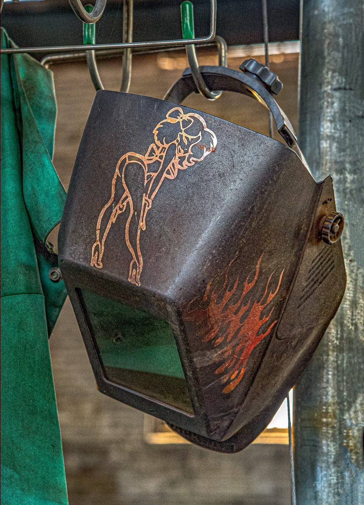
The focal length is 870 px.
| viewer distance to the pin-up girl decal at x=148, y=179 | 676 mm |
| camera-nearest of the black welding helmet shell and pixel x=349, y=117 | The black welding helmet shell |
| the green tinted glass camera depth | 739 mm |
